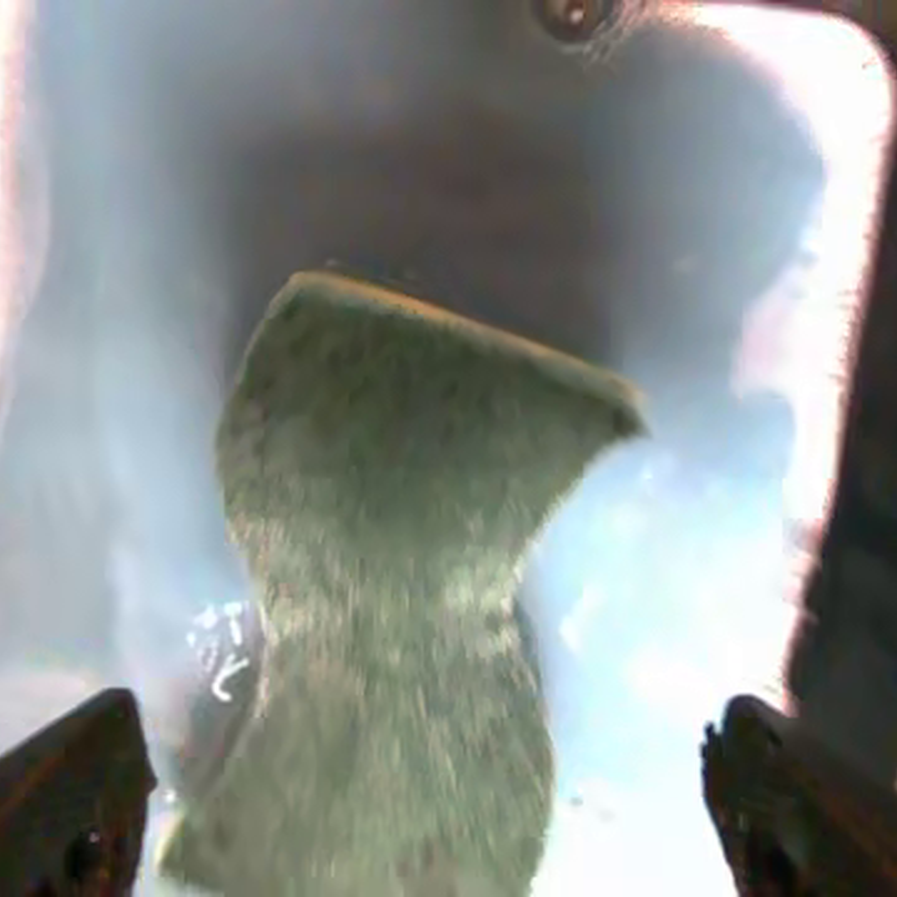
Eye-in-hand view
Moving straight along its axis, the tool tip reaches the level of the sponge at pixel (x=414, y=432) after 5.2 cm.
